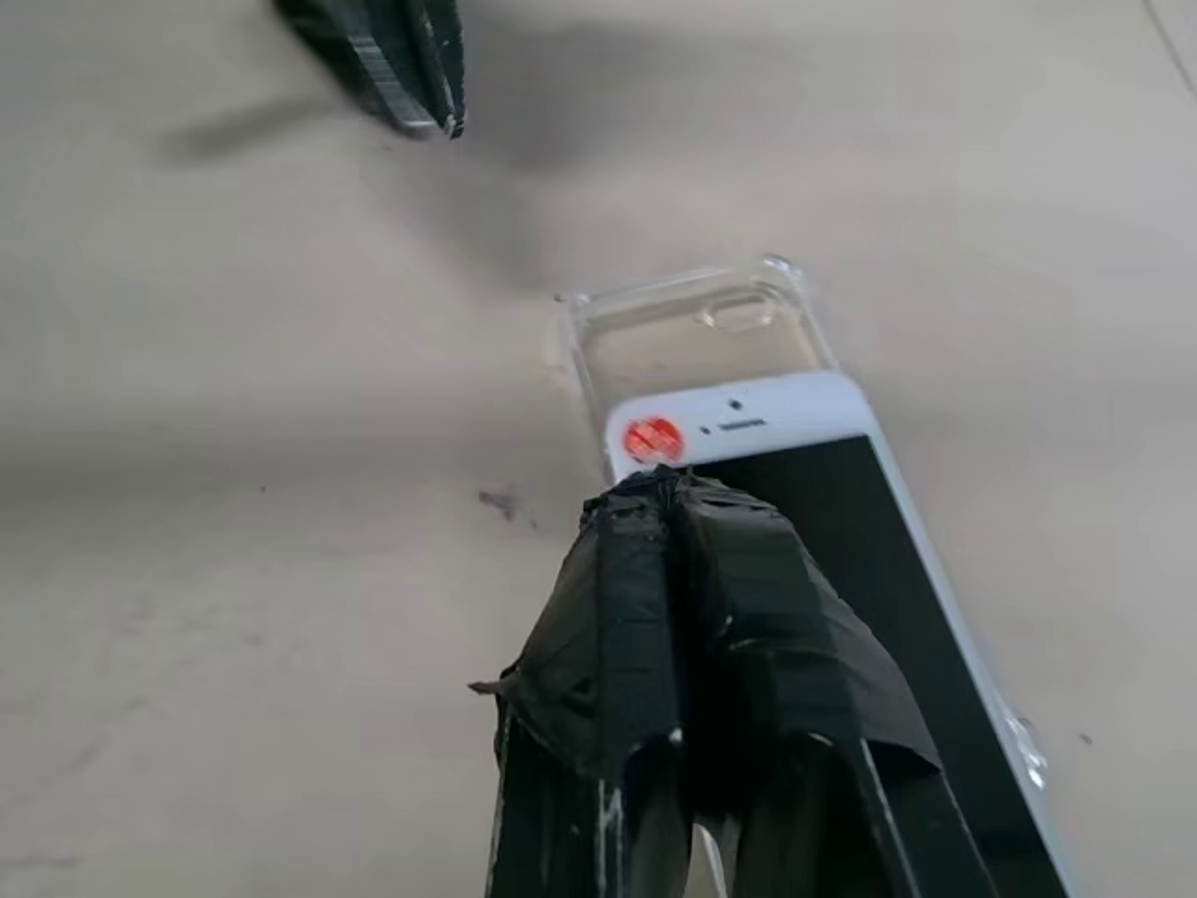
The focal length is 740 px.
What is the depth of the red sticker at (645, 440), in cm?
14.8
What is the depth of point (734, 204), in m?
0.182
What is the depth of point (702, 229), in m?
0.179
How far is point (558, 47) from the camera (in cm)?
20.3
